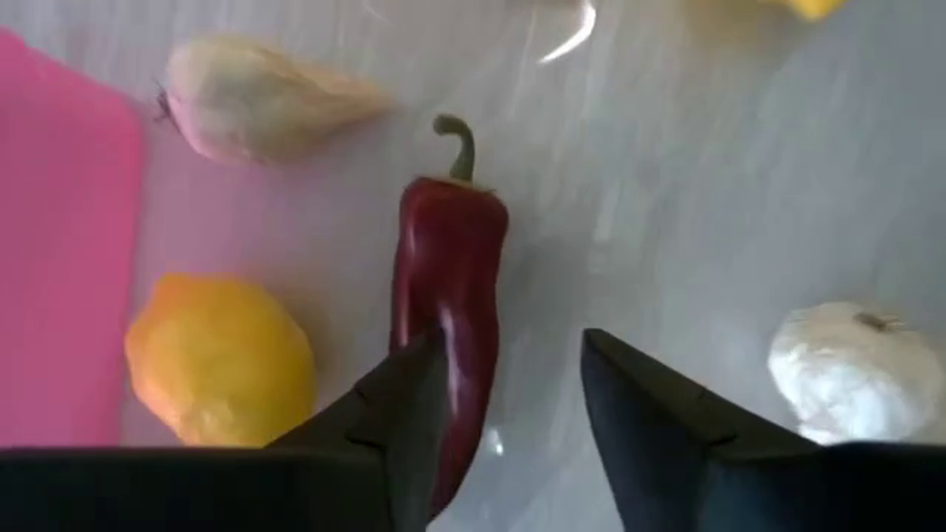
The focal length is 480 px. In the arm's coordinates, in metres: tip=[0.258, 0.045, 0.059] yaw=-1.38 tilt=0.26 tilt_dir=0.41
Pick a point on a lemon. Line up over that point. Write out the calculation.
Lemon: at (219, 359)
Spot straight below the gripper: (515, 305)
Error right in the picture ≈ -0.085 m
Error up in the picture ≈ -0.010 m
Picture right, in the arm's axes = (cos(yaw), sin(yaw)) = (cos(-1.38), sin(-1.38)) = (0.190, -0.982)
Picture up, in the arm's axes = (-sin(yaw), cos(yaw)) = (0.982, 0.190)
Move = error right × picture right + error up × picture up = -0.085 × (0.190, -0.982) + (-0.010) × (0.982, 0.190) = (-0.026, 0.082) m
Goal = tip + move = (0.258, 0.045) + (-0.026, 0.082) = (0.232, 0.127) m
Length of the move = √((-0.026)² + 0.082²) = 0.086 m
Lined up before the move (within 0.02 m)? 0.086 ≥ 0.02, so no
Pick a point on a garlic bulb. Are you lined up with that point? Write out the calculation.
Garlic bulb: at (260, 96)
Spot straight below the gripper: (515, 305)
Error right in the picture ≈ -0.073 m
Error up in the picture ≈ 0.065 m
Picture right, in the arm's axes = (cos(yaw), sin(yaw)) = (cos(-1.38), sin(-1.38)) = (0.190, -0.982)
Picture up, in the arm's axes = (-sin(yaw), cos(yaw)) = (0.982, 0.190)
Move = error right × picture right + error up × picture up = -0.073 × (0.190, -0.982) + 0.065 × (0.982, 0.190) = (0.050, 0.084) m
Goal = tip + move = (0.258, 0.045) + (0.050, 0.084) = (0.308, 0.129) m
Length of the move = √(0.050² + 0.084²) = 0.098 m
Lined up (within 0.02 m)? 0.098 ≥ 0.02, so no
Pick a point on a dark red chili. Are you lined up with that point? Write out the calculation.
Dark red chili: at (448, 296)
Spot straight below the gripper: (515, 305)
Error right in the picture ≈ -0.021 m
Error up in the picture ≈ 0.008 m
Picture right, in the arm's axes = (cos(yaw), sin(yaw)) = (cos(-1.38), sin(-1.38)) = (0.190, -0.982)
Picture up, in the arm's axes = (-sin(yaw), cos(yaw)) = (0.982, 0.190)
Move = error right × picture right + error up × picture up = -0.021 × (0.190, -0.982) + 0.008 × (0.982, 0.190) = (0.004, 0.022) m
Goal = tip + move = (0.258, 0.045) + (0.004, 0.022) = (0.262, 0.067) m
Length of the move = √(0.004² + 0.022²) = 0.022 m
Lined up (within 0.02 m)? 0.022 ≥ 0.02, so no
